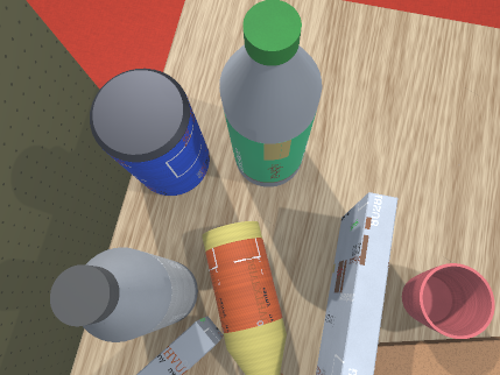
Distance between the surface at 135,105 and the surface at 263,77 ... 11.0 cm
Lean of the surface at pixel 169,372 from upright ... 90 deg
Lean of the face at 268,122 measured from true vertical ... 29 deg
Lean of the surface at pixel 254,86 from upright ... 29 deg
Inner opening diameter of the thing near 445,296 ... 5.2 cm
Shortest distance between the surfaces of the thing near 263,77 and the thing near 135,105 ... 2.5 cm
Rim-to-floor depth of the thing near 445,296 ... 5.1 cm
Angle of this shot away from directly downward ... 15 deg
